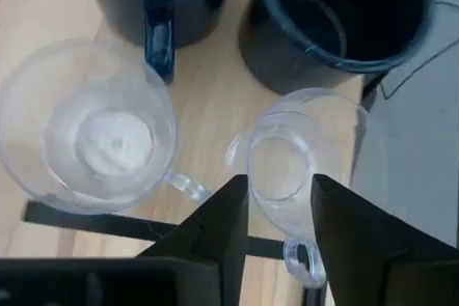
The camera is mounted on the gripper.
Seen in this image, does the gripper lie right or left of the white handle at pixel x=180, y=181?
a) left
b) right
b
If the gripper's fingertips can travel only 50 mm, is the dark navy mug at pixel x=168, y=23 within reach?
a) Yes
b) No
b
which way does the dark navy mug at pixel x=168, y=23 move in the image to get to the white handle at pixel x=180, y=181, up or down?
a) up
b) down
b
